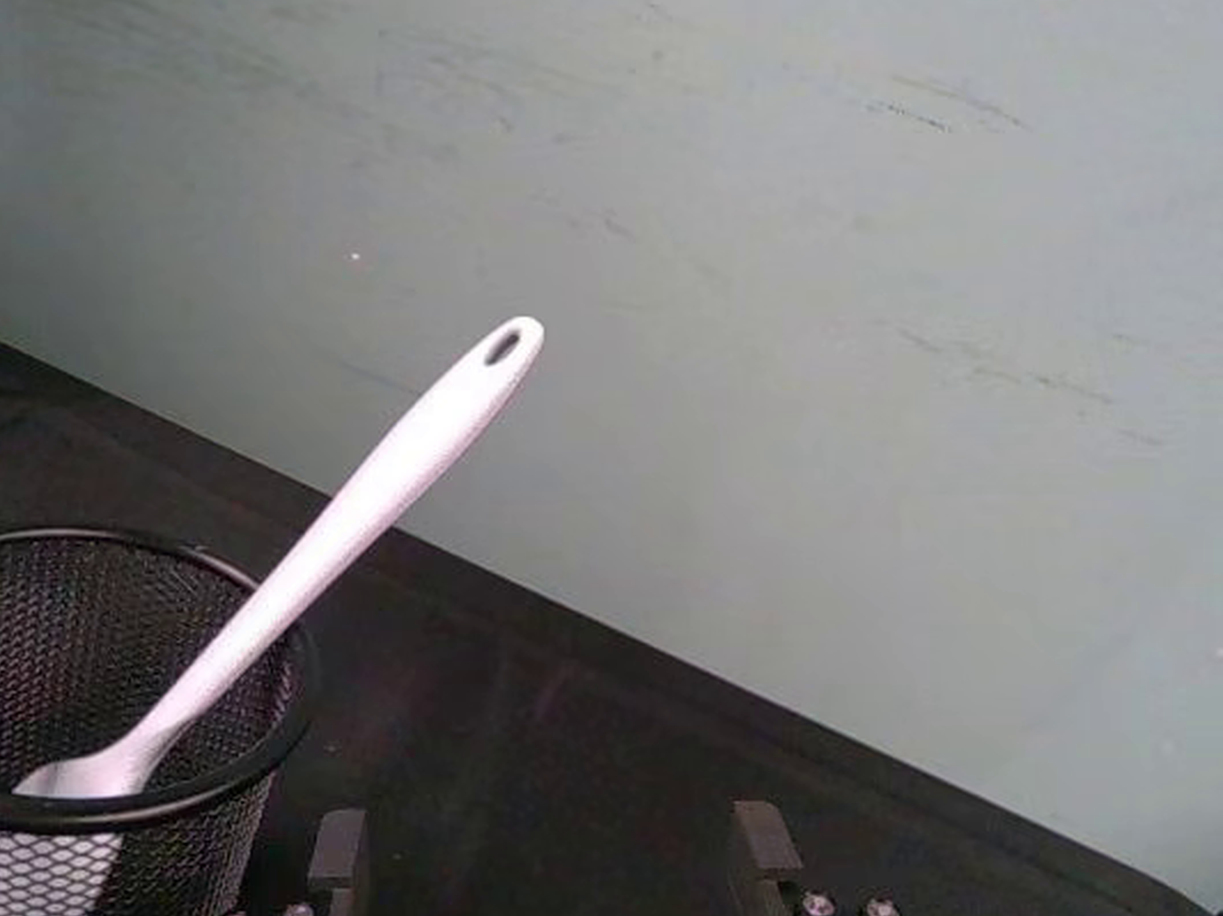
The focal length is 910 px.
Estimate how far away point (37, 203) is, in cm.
80.5
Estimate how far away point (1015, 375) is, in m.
0.618
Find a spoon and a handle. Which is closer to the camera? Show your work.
Spoon: pixel (8, 873), depth ≈ 15.2 cm
Handle: pixel (466, 398), depth ≈ 19.9 cm
Comparison: 15.2 < 19.9
Answer: spoon
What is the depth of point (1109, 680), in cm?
67.5
